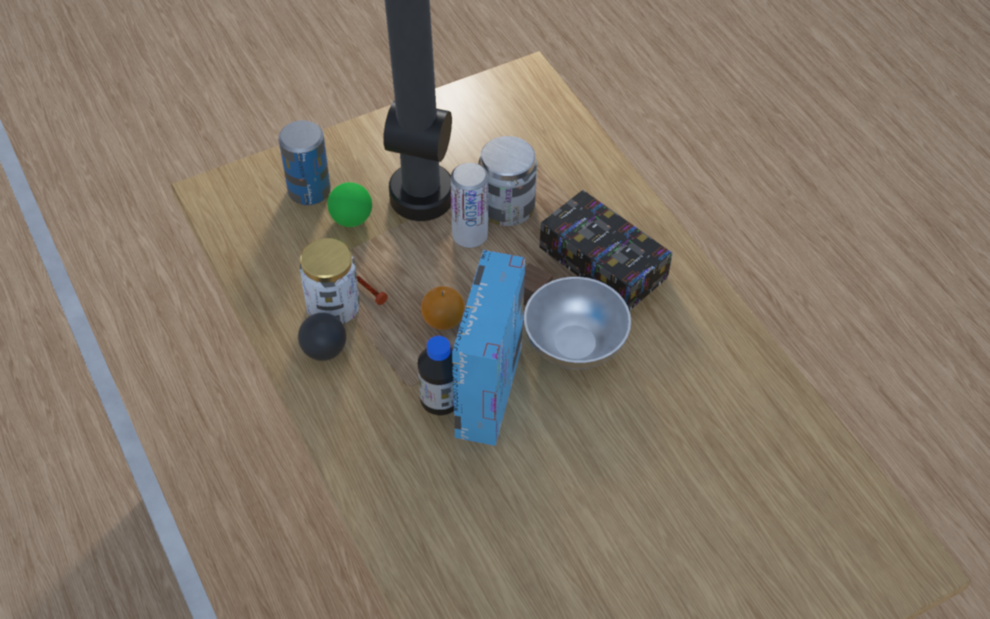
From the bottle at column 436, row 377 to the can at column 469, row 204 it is 1.0 ft.
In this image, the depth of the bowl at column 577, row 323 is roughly 6.1 ft.
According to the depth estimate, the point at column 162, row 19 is 11.5 ft from the camera.
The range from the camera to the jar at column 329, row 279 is 5.8 ft.
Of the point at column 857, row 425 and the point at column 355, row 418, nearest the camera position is the point at column 355, row 418.
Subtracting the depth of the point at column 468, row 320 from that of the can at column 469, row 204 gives 0.8 ft.
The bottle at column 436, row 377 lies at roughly 5.6 ft from the camera.
